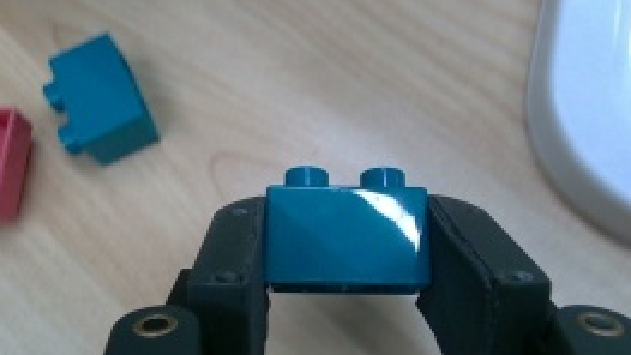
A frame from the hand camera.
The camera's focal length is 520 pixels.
Query: How far should the jaws open to grab the blue block at pixel x=109, y=130 in inches?
Result: 0.8 inches
Query: How long does the blue block at pixel x=109, y=130 measure from end to end in inches?
Result: 1.4 inches
Query: Camera-to-blue block at pixel x=109, y=130 range in inches?
Result: 5.5 inches
